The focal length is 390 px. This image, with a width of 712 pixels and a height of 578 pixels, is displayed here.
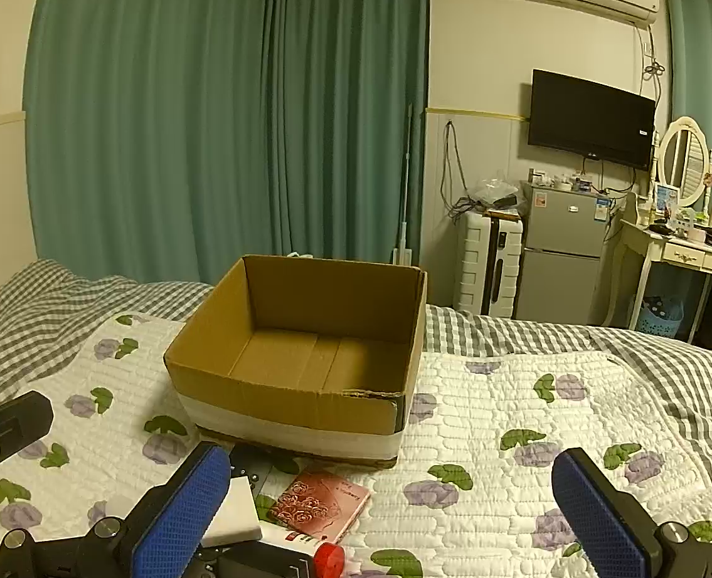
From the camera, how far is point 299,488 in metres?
0.311

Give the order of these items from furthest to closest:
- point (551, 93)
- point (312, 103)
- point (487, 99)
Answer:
point (312, 103)
point (487, 99)
point (551, 93)

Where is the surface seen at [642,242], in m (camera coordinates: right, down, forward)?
(1.350, -0.269, 1.477)

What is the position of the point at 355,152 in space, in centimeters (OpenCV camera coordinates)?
(-1.5, -78.1, 212.0)

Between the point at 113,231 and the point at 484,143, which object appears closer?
the point at 113,231

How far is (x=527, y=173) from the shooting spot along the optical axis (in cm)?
187.7

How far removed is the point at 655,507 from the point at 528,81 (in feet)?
6.893

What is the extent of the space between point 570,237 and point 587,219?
12.4 centimetres

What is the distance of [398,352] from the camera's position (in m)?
0.460

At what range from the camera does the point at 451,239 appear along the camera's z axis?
2.121 meters

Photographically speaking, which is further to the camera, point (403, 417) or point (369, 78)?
point (369, 78)

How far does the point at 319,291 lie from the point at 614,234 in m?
1.936

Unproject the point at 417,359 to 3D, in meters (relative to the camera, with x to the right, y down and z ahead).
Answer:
(0.055, 0.063, 0.341)

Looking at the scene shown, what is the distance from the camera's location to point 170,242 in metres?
1.458

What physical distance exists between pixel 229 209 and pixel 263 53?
99.9 centimetres

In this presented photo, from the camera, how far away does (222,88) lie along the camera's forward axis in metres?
1.640

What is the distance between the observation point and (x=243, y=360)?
0.451 meters

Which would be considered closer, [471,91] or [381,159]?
[471,91]

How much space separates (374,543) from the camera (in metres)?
0.257

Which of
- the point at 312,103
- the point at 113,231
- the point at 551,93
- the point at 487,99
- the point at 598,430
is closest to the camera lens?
the point at 598,430

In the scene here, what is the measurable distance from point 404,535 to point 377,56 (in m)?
2.270

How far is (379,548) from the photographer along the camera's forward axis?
0.252 metres

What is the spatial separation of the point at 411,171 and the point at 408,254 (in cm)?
48.4
